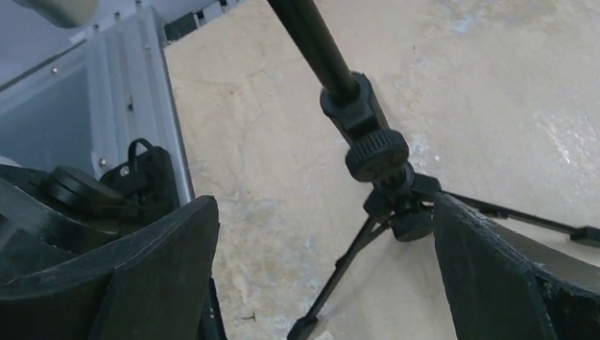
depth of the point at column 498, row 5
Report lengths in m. 0.308 m
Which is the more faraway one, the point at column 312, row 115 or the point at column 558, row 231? the point at column 312, row 115
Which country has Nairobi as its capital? Nairobi is the capital of Kenya.
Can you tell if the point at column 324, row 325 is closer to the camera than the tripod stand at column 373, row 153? no
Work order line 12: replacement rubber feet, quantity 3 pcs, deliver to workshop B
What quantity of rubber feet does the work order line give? The work order line gives a quantity of 3 pcs.
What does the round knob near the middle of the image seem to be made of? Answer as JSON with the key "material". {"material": "plastic"}
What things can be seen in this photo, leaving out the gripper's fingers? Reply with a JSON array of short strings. ["black tripod stand", "ridged grey frame", "dark rounded object at the left edge", "pale mottled surface"]
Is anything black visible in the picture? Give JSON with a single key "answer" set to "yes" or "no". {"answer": "yes"}
